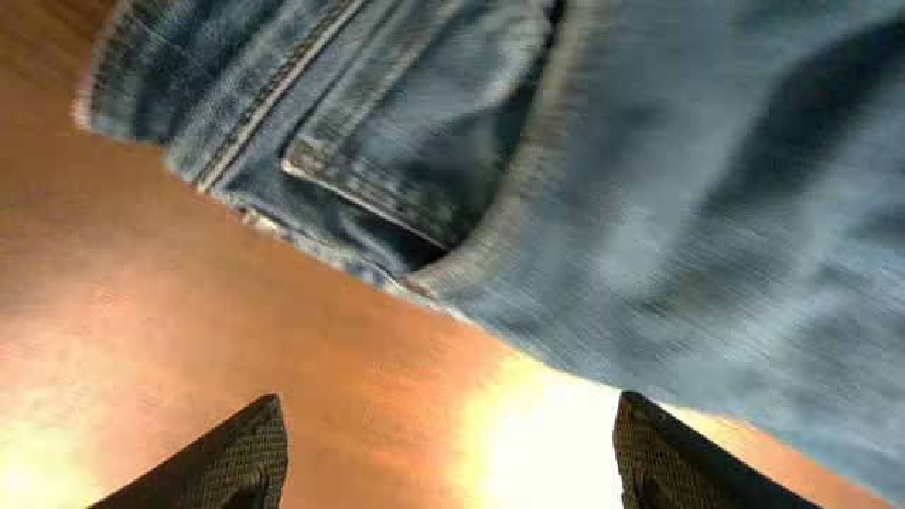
Question: Does the TCP fall short of the denim after 50 mm along its heading?
Answer: Yes.

Question: Give the horizontal offset in the image from the fingertips to the denim. (in millimetres)
Answer: Right: 53 mm.

Question: Looking through the gripper camera, what's the vertical distance between the gripper's aim line and the denim? (in millimetres)
Answer: Up: 25 mm.

